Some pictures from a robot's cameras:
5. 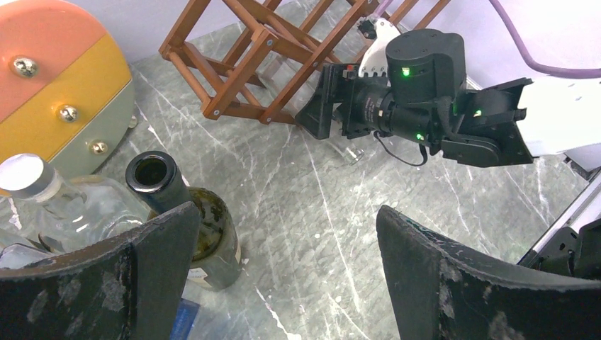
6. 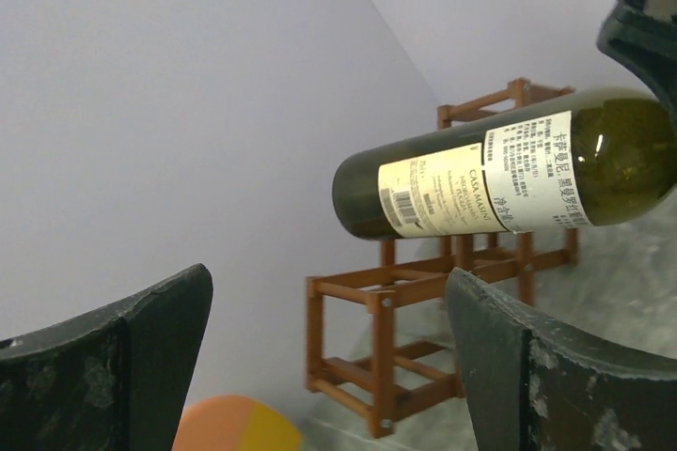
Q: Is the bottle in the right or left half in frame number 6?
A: Right
